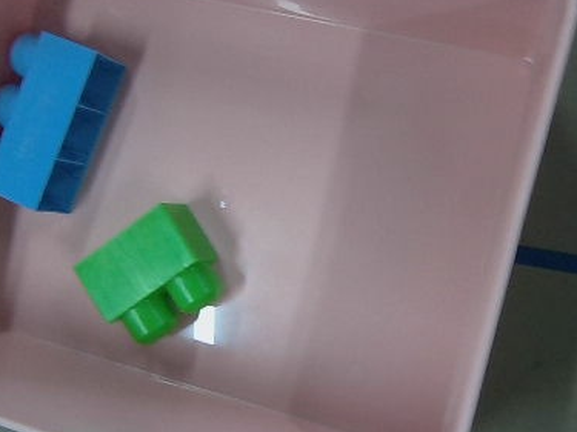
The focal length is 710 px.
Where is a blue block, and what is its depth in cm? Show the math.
Position in the image: (53, 117)
Opposite edges: (14, 202), (74, 43)
Span in the image = √((74 − 14)² + (202 − 43)²) = 170 px
Physical span ≈ 9.2 cm
Depth = focal length × physical span / span in the image = 710 × 9.2 / 170 = 38.4 cm
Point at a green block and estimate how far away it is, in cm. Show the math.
Position in the image: (151, 272)
Opposite edges: (101, 311), (206, 239)
Span in the image = √((206 − 101)² + (311 − 239)²) = 127 px
Physical span ≈ 6.6 cm
Depth = focal length × physical span / span in the image = 710 × 6.6 / 127 = 36.9 cm
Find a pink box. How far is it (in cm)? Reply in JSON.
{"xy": [339, 96], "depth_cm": 38.7}
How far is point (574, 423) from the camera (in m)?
0.375
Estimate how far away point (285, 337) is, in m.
0.388
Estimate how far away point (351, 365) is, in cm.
38.1
